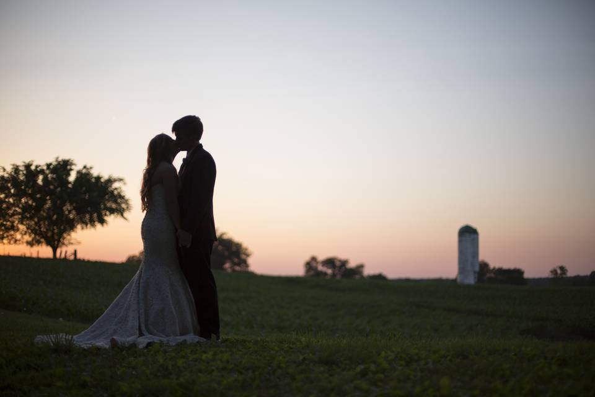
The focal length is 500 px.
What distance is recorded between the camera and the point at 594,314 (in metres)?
25.6

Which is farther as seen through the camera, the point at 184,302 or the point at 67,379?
the point at 184,302

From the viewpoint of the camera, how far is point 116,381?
7312mm

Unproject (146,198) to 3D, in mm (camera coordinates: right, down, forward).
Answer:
(-3062, -6, 10094)

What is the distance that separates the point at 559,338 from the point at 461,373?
18.4m

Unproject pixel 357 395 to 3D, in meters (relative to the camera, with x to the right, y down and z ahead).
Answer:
(0.77, 2.54, 6.41)

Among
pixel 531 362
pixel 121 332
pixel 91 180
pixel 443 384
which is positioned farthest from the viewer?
pixel 91 180

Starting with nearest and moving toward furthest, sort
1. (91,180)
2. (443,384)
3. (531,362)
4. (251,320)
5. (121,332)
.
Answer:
(443,384)
(531,362)
(121,332)
(251,320)
(91,180)

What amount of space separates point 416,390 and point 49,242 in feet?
152

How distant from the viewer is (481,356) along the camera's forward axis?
7.85m

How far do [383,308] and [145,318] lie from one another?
24516 millimetres

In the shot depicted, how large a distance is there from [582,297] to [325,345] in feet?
94.1

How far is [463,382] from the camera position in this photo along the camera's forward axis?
6.53 metres

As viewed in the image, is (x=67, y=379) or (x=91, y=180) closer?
(x=67, y=379)

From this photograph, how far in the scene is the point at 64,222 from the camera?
44.4m

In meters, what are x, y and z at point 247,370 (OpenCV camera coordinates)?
(-0.78, 2.68, 7.75)

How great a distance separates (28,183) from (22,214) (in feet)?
9.27

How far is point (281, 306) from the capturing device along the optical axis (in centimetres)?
3209

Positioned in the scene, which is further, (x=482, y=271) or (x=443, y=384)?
(x=482, y=271)

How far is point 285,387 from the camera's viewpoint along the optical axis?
691cm

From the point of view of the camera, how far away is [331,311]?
3134cm

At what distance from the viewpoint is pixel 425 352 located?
27.4ft

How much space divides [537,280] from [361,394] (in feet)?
133
